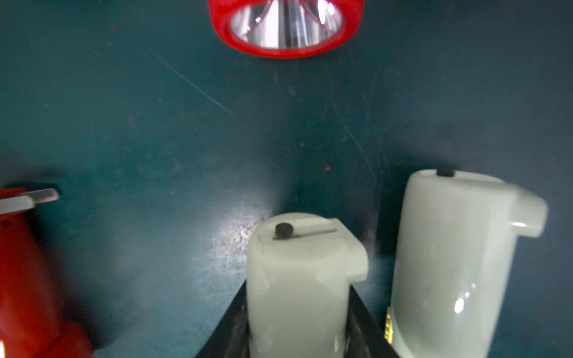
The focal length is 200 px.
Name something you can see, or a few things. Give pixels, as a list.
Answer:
- small black knob [283,230]
- metal prong [34,198]
- pale green flashlight [297,278]

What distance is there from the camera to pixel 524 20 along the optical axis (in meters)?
0.078

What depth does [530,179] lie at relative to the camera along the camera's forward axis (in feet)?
0.300

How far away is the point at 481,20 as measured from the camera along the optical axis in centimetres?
7.9

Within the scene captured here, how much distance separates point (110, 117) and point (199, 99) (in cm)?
4.8

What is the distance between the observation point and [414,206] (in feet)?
0.268

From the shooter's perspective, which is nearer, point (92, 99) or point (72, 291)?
point (92, 99)

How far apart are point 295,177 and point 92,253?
0.435 feet

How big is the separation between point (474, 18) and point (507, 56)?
0.020 meters

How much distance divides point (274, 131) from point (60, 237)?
5.68 inches

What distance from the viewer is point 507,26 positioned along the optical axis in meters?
0.079

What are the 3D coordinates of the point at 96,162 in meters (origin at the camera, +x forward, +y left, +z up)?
(0.107, 0.105, 0.006)

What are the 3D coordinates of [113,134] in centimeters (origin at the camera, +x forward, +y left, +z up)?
(10.3, 9.2, 1.9)

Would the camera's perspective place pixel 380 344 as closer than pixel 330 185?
Yes

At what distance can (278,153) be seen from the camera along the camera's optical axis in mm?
98

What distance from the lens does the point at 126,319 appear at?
13.3cm

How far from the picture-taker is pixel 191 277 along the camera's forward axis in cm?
12.1

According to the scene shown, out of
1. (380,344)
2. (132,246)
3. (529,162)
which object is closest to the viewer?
(380,344)
